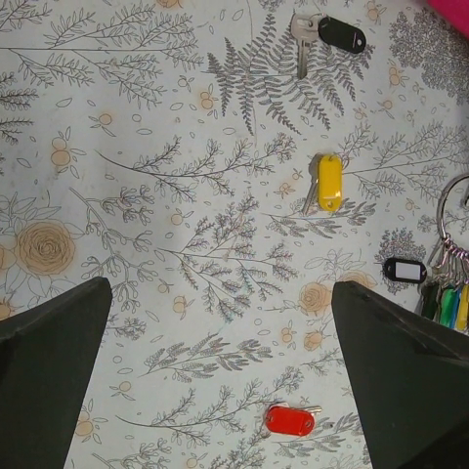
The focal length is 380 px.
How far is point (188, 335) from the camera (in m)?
0.305
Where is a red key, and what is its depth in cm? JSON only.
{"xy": [286, 420], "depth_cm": 33.1}
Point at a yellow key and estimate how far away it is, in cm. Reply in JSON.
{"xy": [329, 166], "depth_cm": 32.6}
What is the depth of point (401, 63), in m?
0.348
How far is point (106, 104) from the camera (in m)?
0.275
